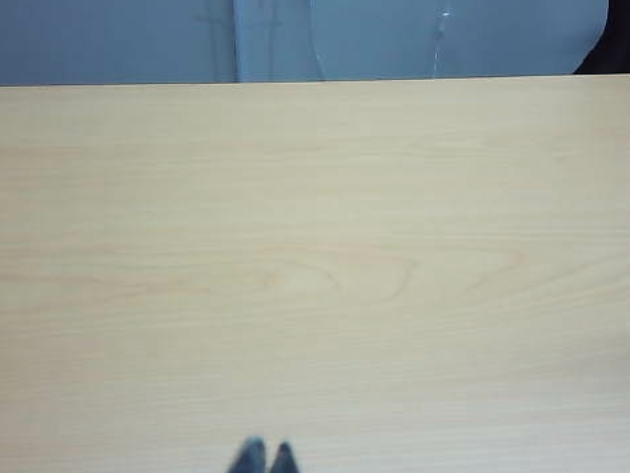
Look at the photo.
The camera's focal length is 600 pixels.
Given the spot at (580, 293) and the spot at (542, 49), the farther one from the lens is the spot at (542, 49).
The spot at (235, 29) lies at roughly one hundred eighty-four centimetres from the camera.
The spot at (565, 431) has a depth from the camera of twenty-eight centimetres.
From where the picture was taken, the spot at (196, 0) is about one hundred seventy-eight centimetres away.
The spot at (65, 415) has a depth from the camera of twenty-nine centimetres.
The spot at (199, 60) lies at roughly one hundred eighty-eight centimetres from the camera.
